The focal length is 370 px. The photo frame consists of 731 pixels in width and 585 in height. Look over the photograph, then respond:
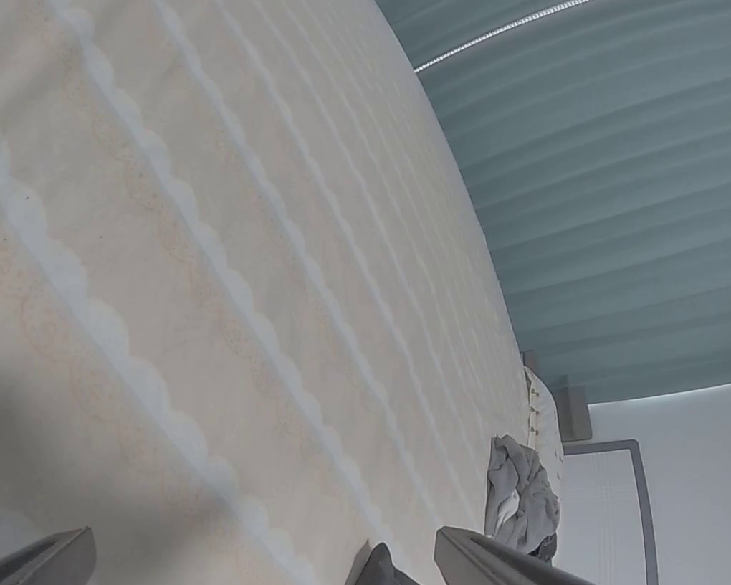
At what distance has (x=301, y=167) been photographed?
0.287m

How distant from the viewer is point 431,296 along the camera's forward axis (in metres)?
0.501

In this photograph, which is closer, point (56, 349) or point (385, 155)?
point (56, 349)

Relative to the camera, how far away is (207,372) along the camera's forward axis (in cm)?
15.8

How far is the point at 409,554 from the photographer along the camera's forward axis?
296mm

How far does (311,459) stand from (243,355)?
0.080 meters

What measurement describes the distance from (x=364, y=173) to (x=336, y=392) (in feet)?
0.811

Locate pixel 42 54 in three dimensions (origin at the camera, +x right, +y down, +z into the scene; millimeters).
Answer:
(-134, -118, 115)

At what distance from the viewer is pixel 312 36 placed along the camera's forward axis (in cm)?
41.3

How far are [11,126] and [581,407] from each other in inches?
84.19

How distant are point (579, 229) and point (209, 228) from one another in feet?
5.368

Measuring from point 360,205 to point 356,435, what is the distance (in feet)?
0.706

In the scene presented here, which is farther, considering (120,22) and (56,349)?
(120,22)

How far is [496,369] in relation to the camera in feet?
2.832

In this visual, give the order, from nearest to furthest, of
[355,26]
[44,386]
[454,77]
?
[44,386] → [355,26] → [454,77]

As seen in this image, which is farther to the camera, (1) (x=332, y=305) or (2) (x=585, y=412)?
(2) (x=585, y=412)

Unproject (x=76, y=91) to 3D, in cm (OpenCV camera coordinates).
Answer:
(-12.3, -10.0, 12.9)

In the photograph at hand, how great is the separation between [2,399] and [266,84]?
0.943 ft

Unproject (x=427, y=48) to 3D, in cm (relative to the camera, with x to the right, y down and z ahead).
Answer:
(27.7, -92.8, 135.5)

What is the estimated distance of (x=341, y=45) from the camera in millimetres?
502

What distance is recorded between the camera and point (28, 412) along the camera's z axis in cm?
8.3

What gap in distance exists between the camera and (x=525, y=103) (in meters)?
1.353

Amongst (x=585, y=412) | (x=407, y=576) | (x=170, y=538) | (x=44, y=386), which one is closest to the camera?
(x=44, y=386)
